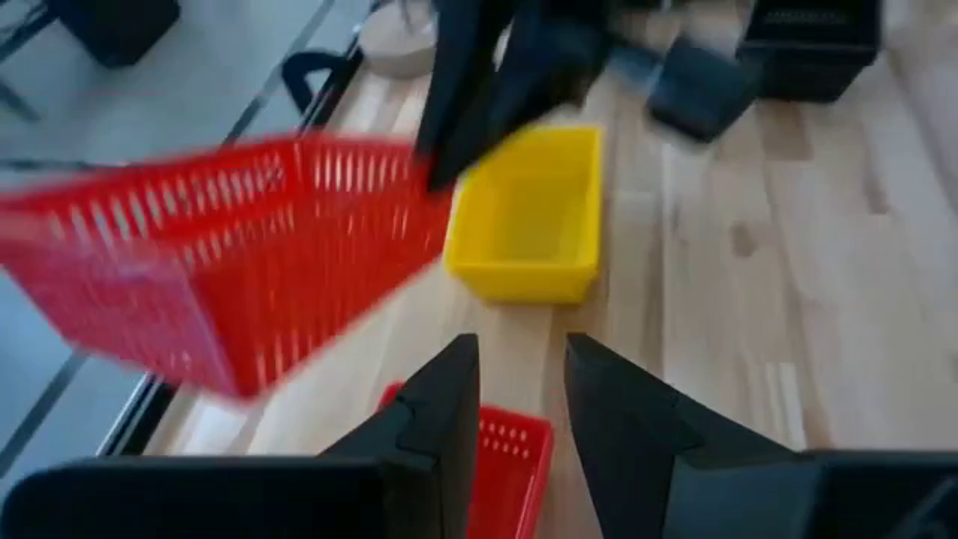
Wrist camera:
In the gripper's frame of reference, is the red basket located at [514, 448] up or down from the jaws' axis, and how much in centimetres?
Shift 16.4 cm down to line up.
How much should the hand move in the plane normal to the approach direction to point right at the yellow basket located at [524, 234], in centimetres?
Shift 2.8 cm right and 6.5 cm down.
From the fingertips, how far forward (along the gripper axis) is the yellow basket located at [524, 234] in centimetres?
Something like 34.5 cm.
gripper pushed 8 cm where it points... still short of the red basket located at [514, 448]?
Yes.
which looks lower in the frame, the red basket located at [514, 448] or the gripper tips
The red basket located at [514, 448] is lower in the frame.
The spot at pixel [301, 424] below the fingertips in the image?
Yes.
